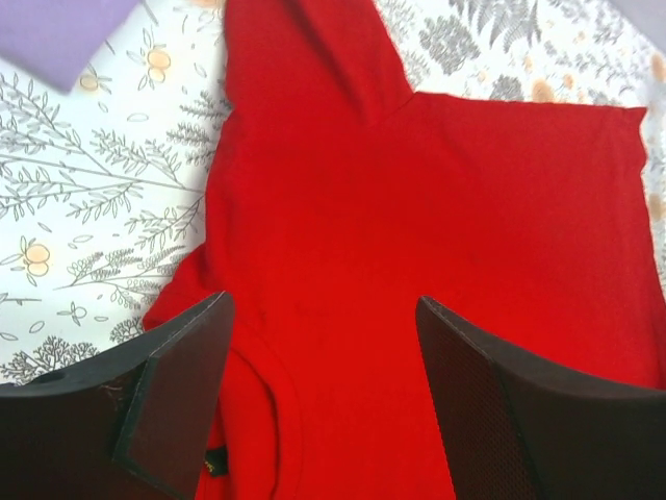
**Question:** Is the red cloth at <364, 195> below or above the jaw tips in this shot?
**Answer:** above

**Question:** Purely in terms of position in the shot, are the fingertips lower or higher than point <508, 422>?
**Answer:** higher

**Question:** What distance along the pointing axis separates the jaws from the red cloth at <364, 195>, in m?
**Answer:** 0.149 meters

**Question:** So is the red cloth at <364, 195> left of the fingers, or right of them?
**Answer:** right

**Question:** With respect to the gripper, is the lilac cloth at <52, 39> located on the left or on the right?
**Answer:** left

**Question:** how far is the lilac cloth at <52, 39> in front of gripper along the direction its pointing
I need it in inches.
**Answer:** 5.3 inches

